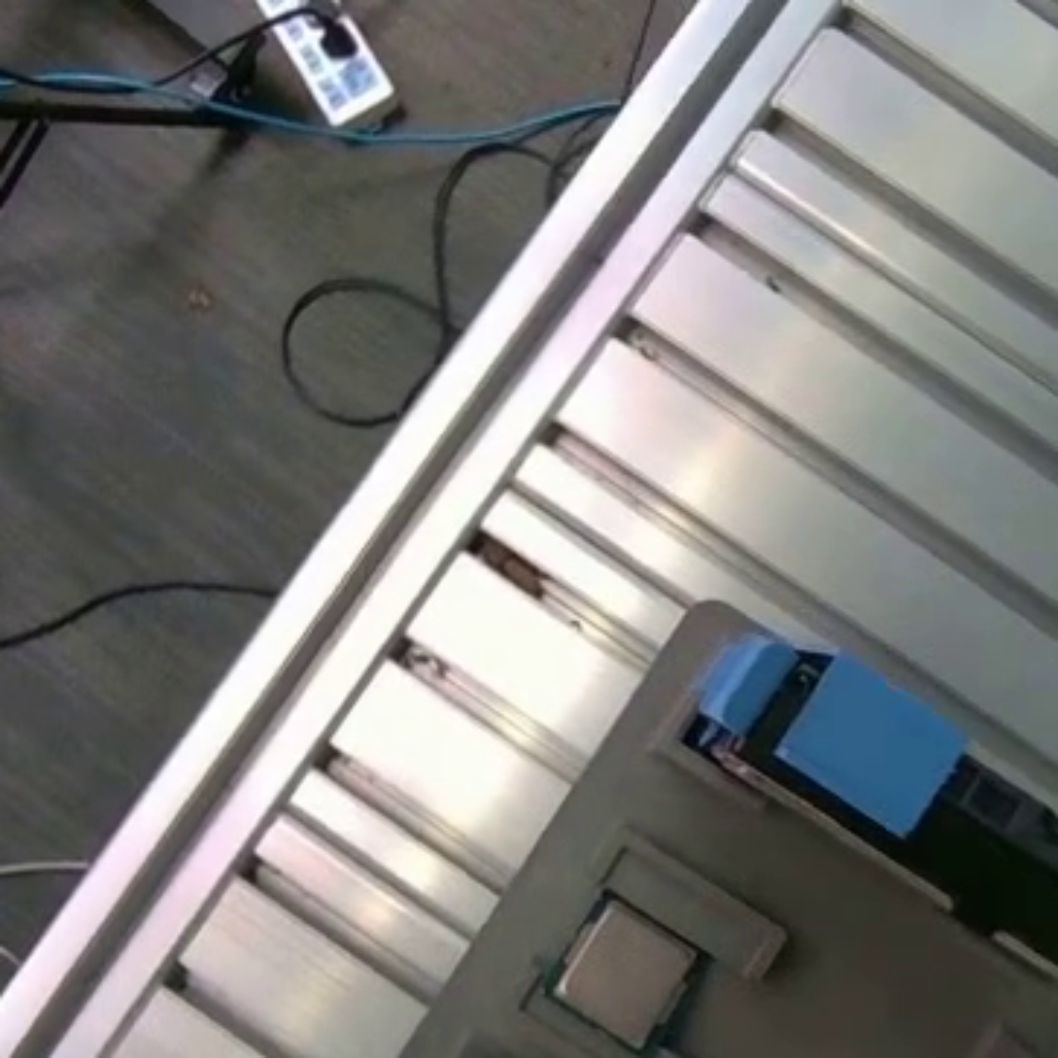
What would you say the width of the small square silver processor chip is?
1.3 inches
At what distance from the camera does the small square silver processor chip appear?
13.0 inches
